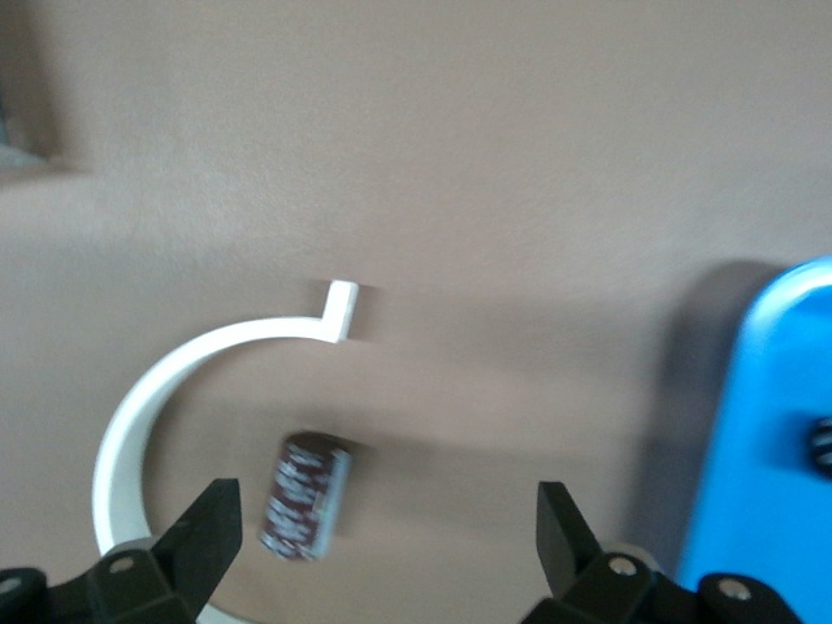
TCP correction for the white curved strip @ (170, 390): 10.3 cm to the left / 2.3 cm up.
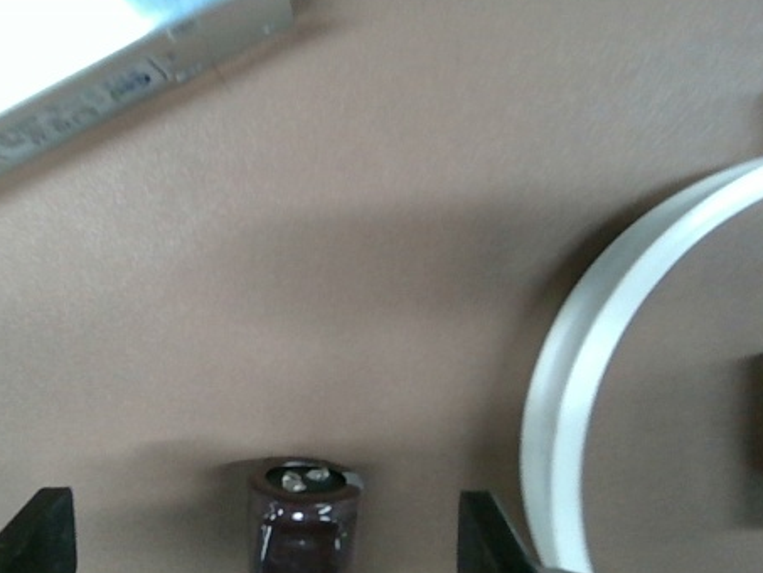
TCP correction for the capacitor @ (302, 562): 0.9 cm to the right / 0.7 cm down.
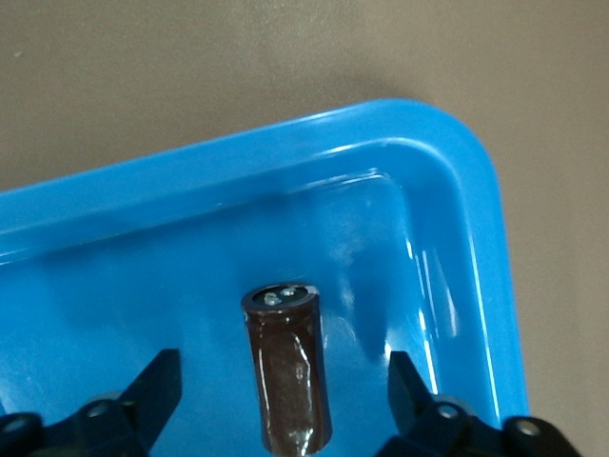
TCP correction for the dark capacitor @ (286, 368): 0.3 cm to the right / 1.6 cm up.
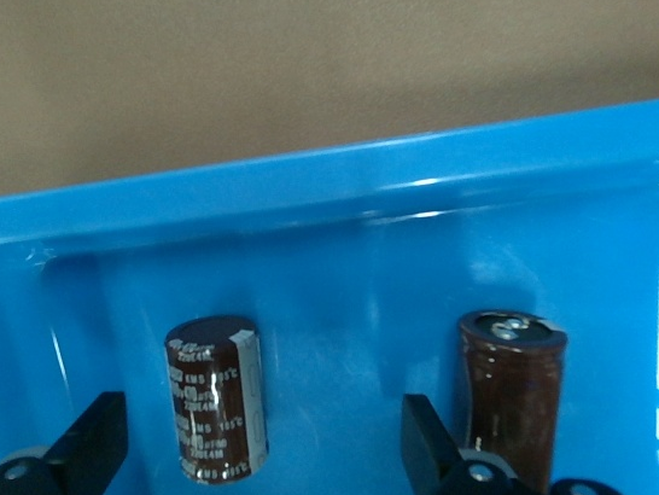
TCP correction for the brown capacitor @ (215, 399): 1.3 cm to the left / 1.6 cm up.
